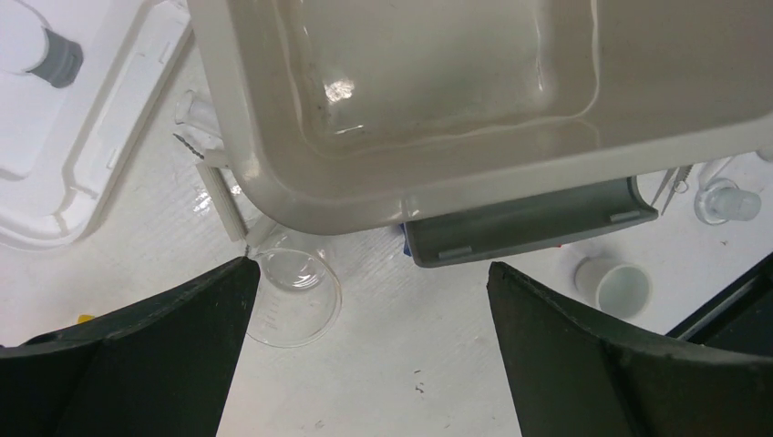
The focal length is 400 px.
Operator: How far do I shift left or right to line up with the small white cup (cm)? Number only. Use signs: + is right.
Robot: 17.9
Operator: How far is it from the fingertips to the white lid seen at (71, 127) (cm)? Number only.
Robot: 21.5
Operator: Quick check: fingertips to the small white cup, along the approach axis, how far (cm)? Number only.
Robot: 7.5
